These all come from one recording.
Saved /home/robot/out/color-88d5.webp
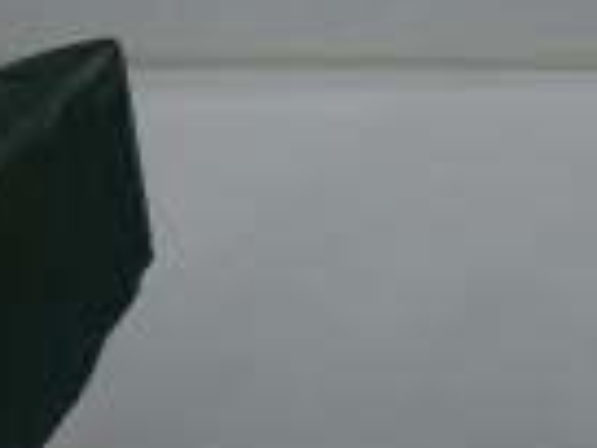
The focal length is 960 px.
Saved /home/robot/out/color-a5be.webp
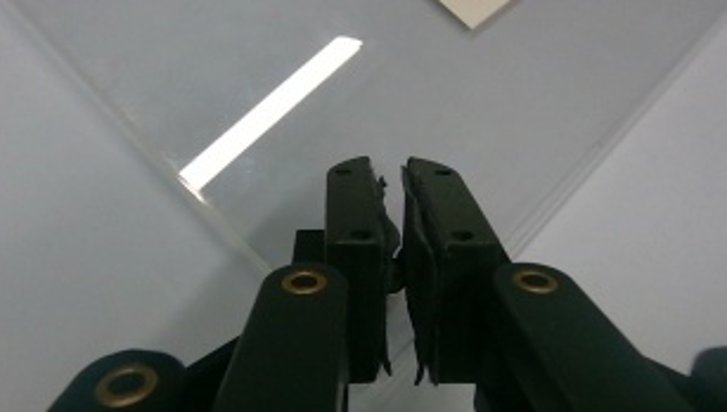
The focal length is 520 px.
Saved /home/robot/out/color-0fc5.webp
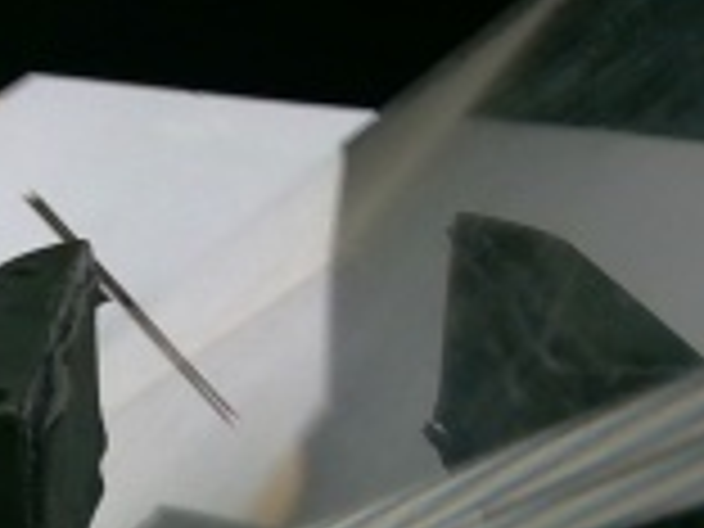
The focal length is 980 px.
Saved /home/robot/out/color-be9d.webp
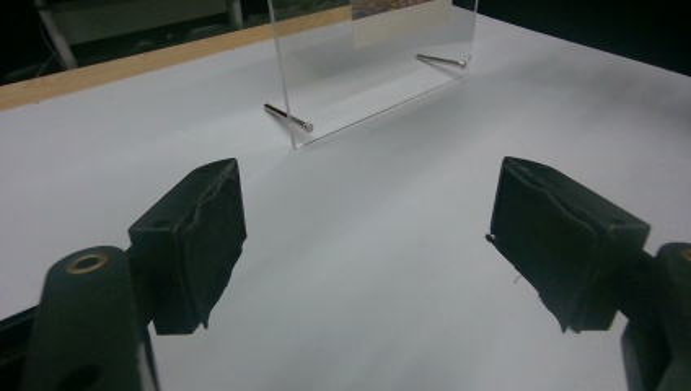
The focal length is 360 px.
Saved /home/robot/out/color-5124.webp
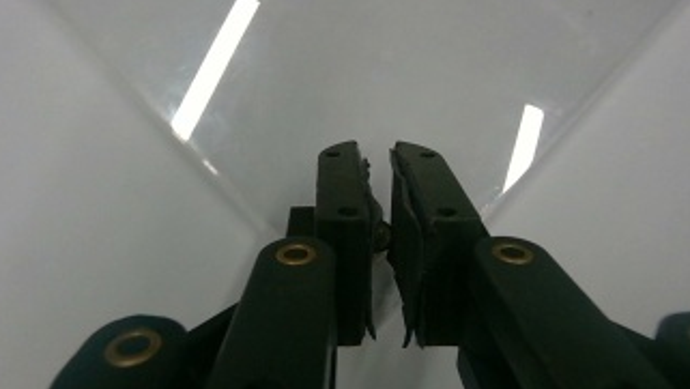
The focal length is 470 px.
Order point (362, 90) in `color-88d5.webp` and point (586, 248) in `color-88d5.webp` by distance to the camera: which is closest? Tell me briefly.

I'd say point (586, 248) in `color-88d5.webp`.

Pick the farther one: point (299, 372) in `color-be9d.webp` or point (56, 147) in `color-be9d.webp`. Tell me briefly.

Point (56, 147) in `color-be9d.webp` is more distant.

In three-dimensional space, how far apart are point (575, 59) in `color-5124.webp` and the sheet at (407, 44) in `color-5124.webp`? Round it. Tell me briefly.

Just about 0.05 m.

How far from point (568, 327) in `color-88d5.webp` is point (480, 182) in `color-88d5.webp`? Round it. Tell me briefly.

approx 0.03 m

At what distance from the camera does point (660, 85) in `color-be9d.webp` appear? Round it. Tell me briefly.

The depth is 0.44 m.

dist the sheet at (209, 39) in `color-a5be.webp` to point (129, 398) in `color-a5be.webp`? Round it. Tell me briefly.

About 0.10 m apart.

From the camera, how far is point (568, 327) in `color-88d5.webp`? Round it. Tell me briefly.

It's roughly 0.16 m from the lens.

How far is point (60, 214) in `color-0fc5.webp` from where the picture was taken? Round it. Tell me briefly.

0.50 m or so.

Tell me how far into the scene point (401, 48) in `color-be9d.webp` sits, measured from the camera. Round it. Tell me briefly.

It's roughly 0.35 m from the lens.

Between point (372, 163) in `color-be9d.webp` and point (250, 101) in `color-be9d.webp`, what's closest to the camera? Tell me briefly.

Point (372, 163) in `color-be9d.webp` is the nearer one.

